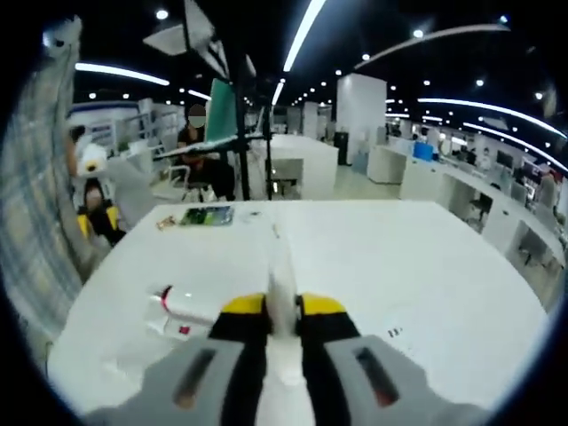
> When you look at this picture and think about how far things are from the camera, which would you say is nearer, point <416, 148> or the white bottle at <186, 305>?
the white bottle at <186, 305>
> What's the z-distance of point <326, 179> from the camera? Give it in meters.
2.021 m
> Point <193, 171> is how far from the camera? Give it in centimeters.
153.6 cm
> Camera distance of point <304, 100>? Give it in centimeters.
469.0 cm
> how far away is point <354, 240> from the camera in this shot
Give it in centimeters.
40.7 cm
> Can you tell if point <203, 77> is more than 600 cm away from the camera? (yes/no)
no
